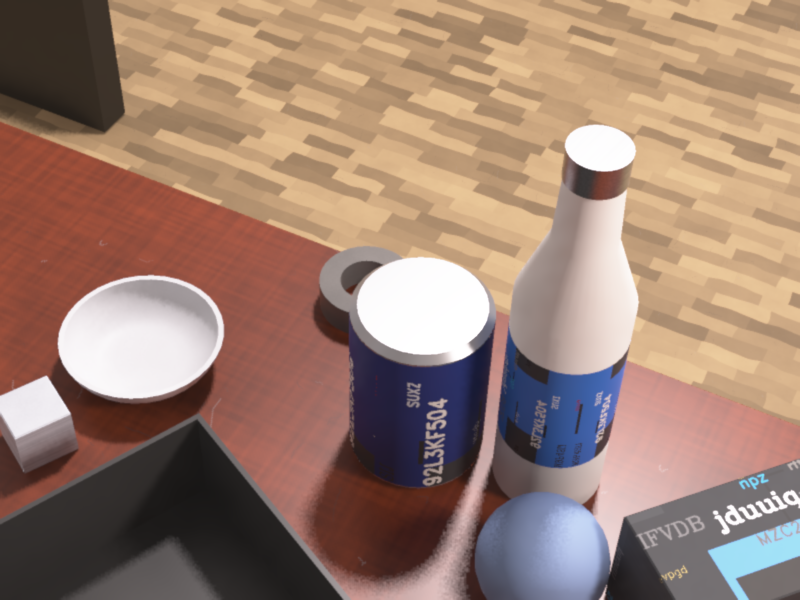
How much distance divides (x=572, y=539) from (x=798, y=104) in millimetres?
1552

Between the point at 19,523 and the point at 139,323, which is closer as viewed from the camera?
the point at 19,523

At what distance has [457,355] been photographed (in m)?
0.682

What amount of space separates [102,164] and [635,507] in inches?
16.62

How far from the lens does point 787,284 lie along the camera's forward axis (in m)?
1.818

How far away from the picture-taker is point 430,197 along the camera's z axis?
1.915 m

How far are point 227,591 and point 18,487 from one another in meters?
0.134

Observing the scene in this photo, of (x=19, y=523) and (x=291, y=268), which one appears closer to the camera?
(x=19, y=523)

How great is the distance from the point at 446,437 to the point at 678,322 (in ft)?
3.588

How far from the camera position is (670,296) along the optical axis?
1798 mm

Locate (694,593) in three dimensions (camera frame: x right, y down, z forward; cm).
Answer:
(13.4, 13.4, 63.7)

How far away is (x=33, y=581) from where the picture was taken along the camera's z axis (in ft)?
2.319

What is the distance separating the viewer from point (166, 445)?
705 millimetres

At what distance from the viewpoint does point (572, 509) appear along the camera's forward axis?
2.217 feet

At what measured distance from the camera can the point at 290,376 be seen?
31.90 inches

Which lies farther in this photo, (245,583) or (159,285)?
(159,285)

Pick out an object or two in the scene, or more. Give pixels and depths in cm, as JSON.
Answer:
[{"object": "can", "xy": [419, 370], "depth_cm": 68.2}, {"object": "bottle", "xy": [569, 329], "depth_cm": 64.6}]

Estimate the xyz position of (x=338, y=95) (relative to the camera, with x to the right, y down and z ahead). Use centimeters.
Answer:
(-9.1, -30.1, 206.1)
